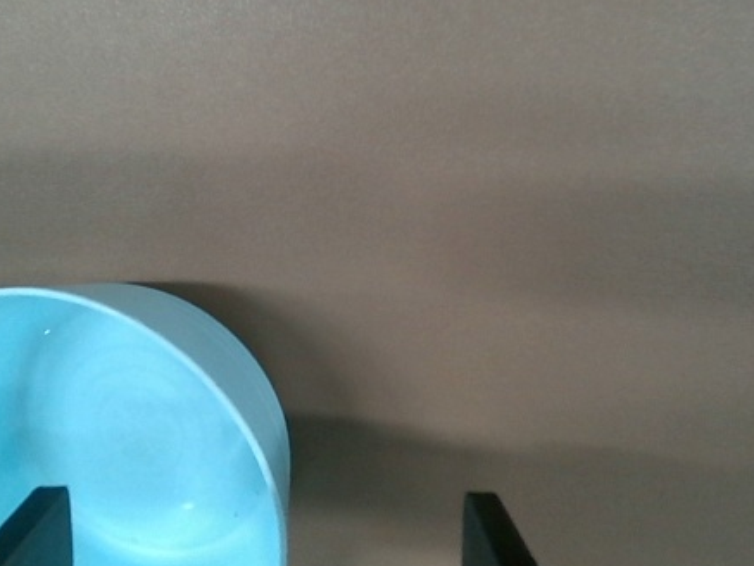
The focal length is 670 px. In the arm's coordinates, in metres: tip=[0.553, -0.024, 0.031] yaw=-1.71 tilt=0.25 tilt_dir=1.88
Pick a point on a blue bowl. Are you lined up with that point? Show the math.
Blue bowl: pixel (107, 390)
Where the gripper would land: (294, 462)
Error right in the picture ~ -0.063 m
Error up in the picture ~ 0.011 m
Picture right, in the arm's axes = (cos(yaw), sin(yaw)) = (cos(-1.71), sin(-1.71)) = (-0.139, -0.990)
Picture up, in the arm's axes = (-sin(yaw), cos(yaw)) = (0.990, -0.139)
Move = error right * picture right + error up * picture up = -0.063 * (-0.139, -0.990) + 0.011 * (0.990, -0.139) = (0.020, 0.061) m
New position = tip + move = (0.553, -0.024) + (0.020, 0.061) = (0.573, 0.037) m
Length of the move = sqrt(0.020**2 + 0.061**2) = 0.064 m
Lined up (within 0.02 m)? 0.064 >= 0.02, so no
